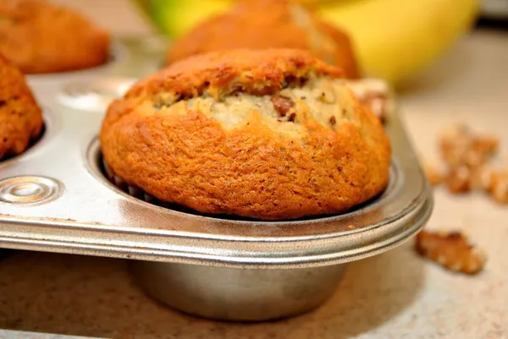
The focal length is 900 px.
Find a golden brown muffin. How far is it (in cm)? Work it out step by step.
Position in the image: (247, 135)
Endpoints: (102, 125), (389, 148)
Span in pixels = sqrt((389 - 102)^2 + (148 - 125)^2) = 288 px
True span: about 7.0 cm
Distance from the camera = focal length * true span / span in pixels = 900 * 7.0 / 288 = 21.9 cm
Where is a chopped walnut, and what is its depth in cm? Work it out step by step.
Position in the image: (451, 251)
Endpoints: (416, 238), (484, 264)
Span in pixels = sqrt((484 - 416)^2 + (264 - 238)^2) = 73 px
True span: about 2.1 cm
Distance from the camera = focal length * true span / span in pixels = 900 * 2.1 / 73 = 25.9 cm
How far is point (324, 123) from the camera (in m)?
0.225
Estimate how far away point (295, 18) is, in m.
0.315
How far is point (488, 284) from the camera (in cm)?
25.3
